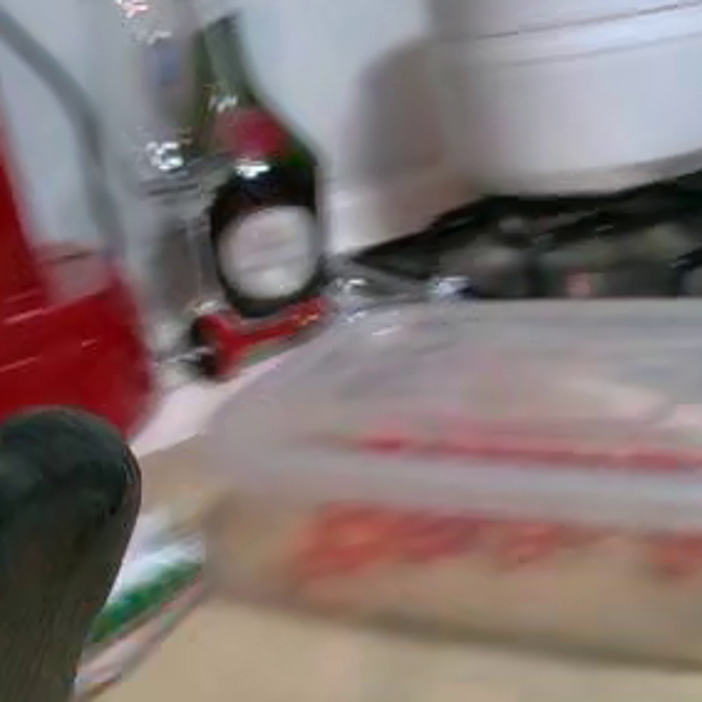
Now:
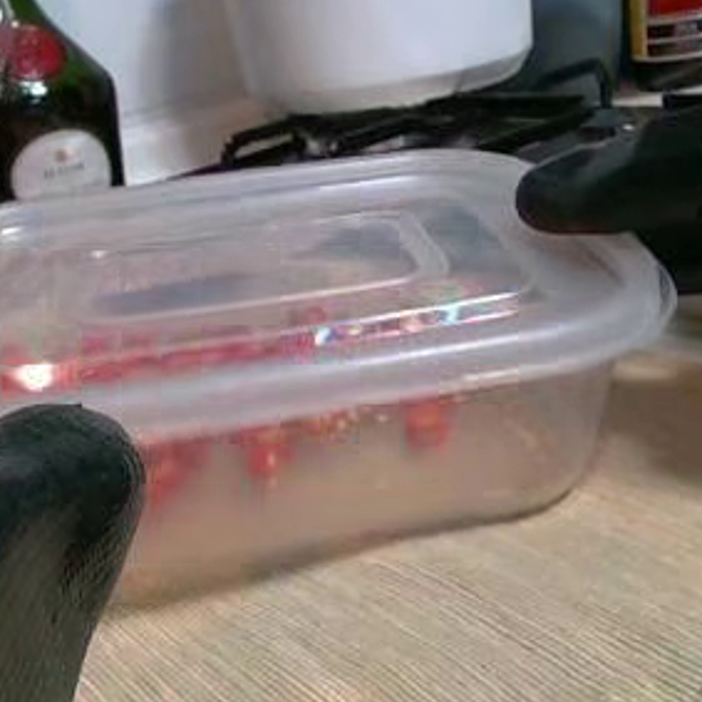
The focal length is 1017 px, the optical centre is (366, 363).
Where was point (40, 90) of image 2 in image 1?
[259, 170]
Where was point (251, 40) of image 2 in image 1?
[457, 122]
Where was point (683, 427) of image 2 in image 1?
out of view
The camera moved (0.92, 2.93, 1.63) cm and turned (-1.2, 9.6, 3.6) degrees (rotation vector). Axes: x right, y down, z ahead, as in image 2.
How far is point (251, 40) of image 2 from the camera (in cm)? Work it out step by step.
In image 1: (457, 122)
Lens distortion: small
Corrected for the turn = (457, 122) rotated by (1.2, -9.6, -3.6) degrees = (270, 99)
Disparity in y = 99 - 40 = 59 px
Pixels from centre = 99 - 363 = -264 px
Depth = (focal length × move down - pixels from centre × move ahead) / disparity = (1017 × 2.93 - (-264) × 1.63) / 59 = (2979.81 - (-430.32)) / 59 = 3410.13 / 59 = 57.8 cm
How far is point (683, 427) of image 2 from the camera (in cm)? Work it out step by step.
In image 1: out of view, so can't triangulate
Depth ≈ 26.9 cm
